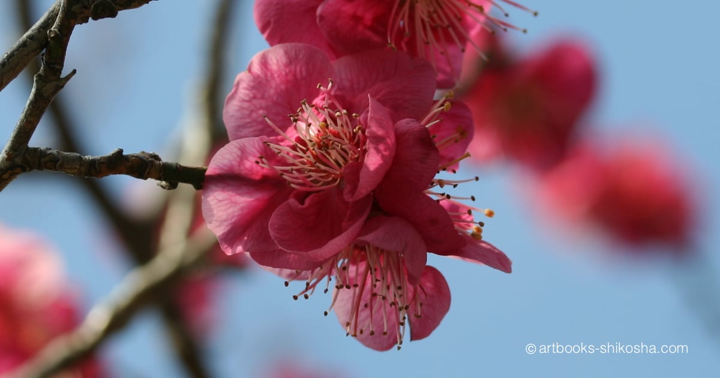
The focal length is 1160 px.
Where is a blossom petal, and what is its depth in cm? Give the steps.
Location: (241, 197)
Opposite edges: (241, 251), (242, 139)
Apparent size = sqrt((242 - 241)**2 + (251 - 139)**2) = 112 px
True size ~ 1.3 cm
Depth = focal length * true size / apparent size = 1160 * 1.3 / 112 = 13.5 cm
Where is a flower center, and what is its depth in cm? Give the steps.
Location: (367, 289)
Opposite edges: (296, 270), (417, 317)
Apparent size = sqrt((417 - 296)**2 + (317 - 270)**2) = 130 px
True size ~ 1.6 cm
Depth = focal length * true size / apparent size = 1160 * 1.6 / 130 = 14.3 cm
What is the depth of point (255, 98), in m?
0.137
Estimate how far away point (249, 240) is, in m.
0.132
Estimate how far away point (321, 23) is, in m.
0.140
